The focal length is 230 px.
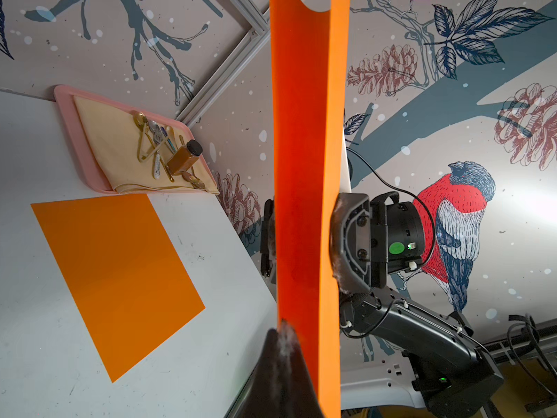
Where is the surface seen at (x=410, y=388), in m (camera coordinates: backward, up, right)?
(-0.368, -0.260, 0.205)

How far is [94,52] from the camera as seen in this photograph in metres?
0.515

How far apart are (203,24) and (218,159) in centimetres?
36.6

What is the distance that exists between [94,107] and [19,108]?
0.137 meters

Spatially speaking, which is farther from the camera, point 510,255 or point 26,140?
point 510,255

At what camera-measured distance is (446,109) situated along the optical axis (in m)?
0.563

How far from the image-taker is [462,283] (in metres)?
0.611

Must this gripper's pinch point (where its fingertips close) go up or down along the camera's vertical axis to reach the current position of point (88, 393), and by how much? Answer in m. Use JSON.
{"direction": "down", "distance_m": 0.189}

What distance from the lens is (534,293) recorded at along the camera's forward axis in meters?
0.557

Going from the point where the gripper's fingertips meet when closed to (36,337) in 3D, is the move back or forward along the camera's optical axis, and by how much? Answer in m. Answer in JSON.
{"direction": "forward", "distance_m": 0.218}

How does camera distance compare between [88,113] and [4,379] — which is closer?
[4,379]

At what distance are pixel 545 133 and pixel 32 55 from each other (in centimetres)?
106.5

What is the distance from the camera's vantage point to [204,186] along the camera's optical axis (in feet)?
2.390

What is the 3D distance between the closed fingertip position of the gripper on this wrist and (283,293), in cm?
3.8

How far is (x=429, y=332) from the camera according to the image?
0.275 meters

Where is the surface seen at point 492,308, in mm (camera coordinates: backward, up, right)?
(-595, -234, 539)

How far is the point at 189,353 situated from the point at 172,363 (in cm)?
3.9

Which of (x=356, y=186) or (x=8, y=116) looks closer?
(x=8, y=116)

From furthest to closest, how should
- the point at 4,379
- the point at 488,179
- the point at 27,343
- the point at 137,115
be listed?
the point at 137,115 → the point at 488,179 → the point at 27,343 → the point at 4,379

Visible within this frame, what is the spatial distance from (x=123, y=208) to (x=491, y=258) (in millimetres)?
867

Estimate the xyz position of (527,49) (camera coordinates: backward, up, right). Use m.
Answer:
(-0.492, 0.318, 0.531)

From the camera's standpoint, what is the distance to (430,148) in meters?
0.588

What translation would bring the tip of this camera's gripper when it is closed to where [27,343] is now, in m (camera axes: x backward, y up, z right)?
(-0.209, -0.114, -0.324)

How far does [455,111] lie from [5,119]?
91.8cm

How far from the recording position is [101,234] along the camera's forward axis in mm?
441

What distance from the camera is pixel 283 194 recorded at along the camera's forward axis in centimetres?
11.2

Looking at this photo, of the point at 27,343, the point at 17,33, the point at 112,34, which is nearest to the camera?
the point at 27,343
